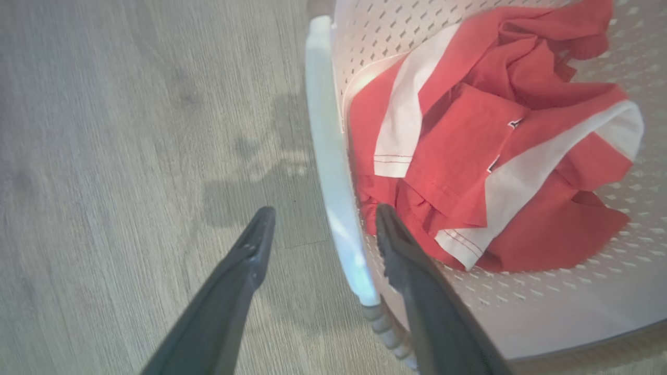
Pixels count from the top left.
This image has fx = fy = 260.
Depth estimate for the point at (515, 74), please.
Approximately 189 mm.
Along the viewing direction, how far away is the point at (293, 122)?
Roughly 251 mm.
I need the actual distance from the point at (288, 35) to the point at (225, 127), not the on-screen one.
Around 108 mm, point to point.
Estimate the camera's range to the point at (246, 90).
Its depth is about 247 mm.
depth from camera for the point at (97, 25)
About 237 mm.
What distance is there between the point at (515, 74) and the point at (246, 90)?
Just about 230 mm.
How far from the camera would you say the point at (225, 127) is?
It's 249 mm away.
